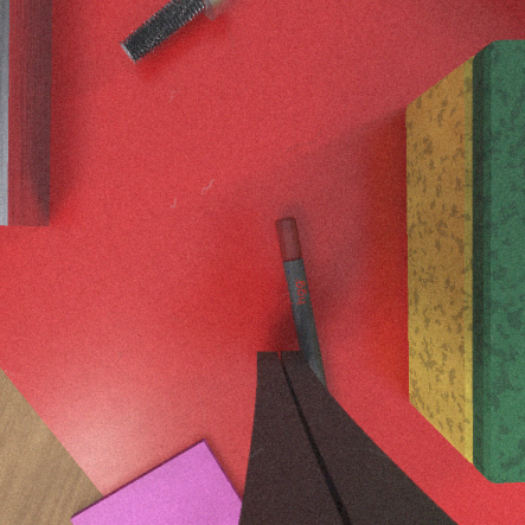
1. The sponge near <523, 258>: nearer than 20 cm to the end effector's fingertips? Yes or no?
Yes
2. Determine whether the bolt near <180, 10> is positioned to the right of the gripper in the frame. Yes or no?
No
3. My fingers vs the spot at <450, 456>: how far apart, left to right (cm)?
6.3 cm to the right
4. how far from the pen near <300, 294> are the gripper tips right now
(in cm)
About 2.6 cm
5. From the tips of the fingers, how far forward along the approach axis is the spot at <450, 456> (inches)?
About 0.3 in
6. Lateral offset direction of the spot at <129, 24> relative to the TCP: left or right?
Left
